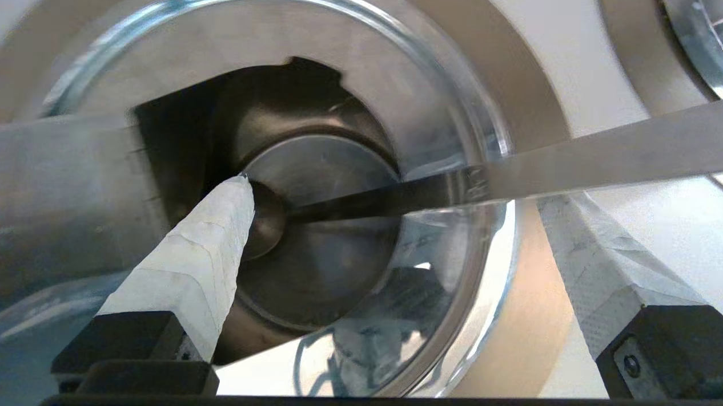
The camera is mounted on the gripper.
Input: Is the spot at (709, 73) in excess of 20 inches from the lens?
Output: nope
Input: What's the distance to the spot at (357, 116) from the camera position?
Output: 19.9 centimeters
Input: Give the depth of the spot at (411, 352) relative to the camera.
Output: 16.8 centimeters
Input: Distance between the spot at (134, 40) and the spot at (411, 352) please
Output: 20.6 centimeters
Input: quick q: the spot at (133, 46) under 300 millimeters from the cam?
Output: yep
